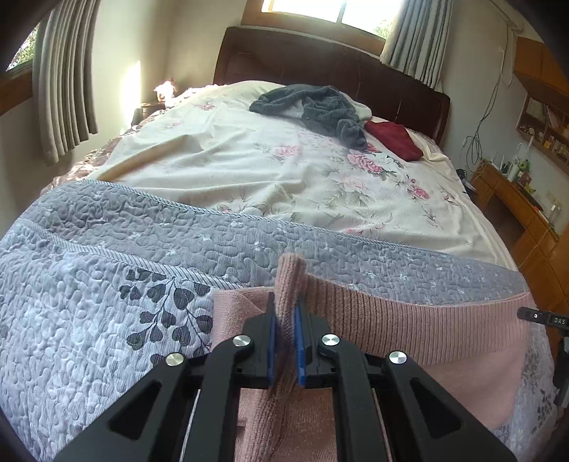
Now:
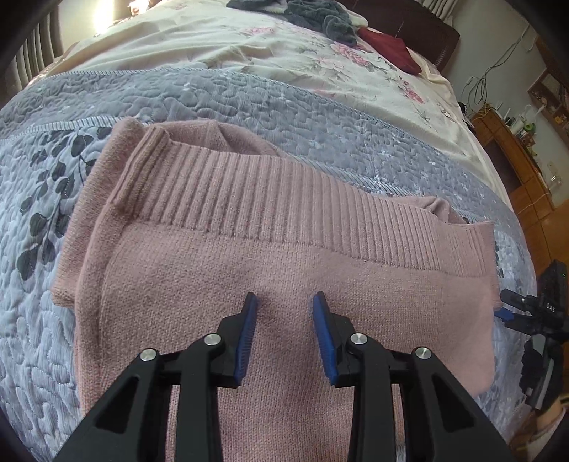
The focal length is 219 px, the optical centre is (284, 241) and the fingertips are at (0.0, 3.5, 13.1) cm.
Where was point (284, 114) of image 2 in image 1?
[330, 264]
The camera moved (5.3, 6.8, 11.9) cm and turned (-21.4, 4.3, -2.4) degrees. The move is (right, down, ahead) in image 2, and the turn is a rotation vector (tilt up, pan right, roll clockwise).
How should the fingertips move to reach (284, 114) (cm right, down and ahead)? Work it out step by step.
Same point in image 1: (330, 264)
Lens distortion: too large to triangulate
Depth by eye ≈ 25.1 cm
Right of the camera ≈ 0.0 cm
Down from the camera ≈ -16.6 cm
From the fingertips = (right, down, depth) - fingertips = (0.0, -16.6, 25.1) - (0.0, 3.5, 13.1) = (0.0, -20.1, 12.0) cm
Would closing now pinch that exact spot? no
